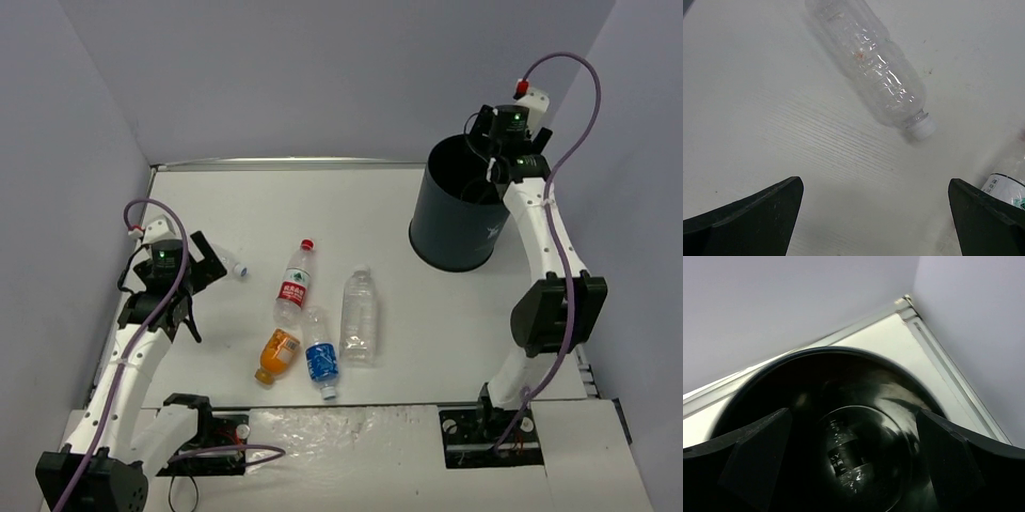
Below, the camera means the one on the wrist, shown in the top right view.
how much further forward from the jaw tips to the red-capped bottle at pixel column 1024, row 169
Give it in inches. About 4.0 inches along the axis.
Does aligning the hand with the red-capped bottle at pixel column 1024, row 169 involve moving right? Yes.
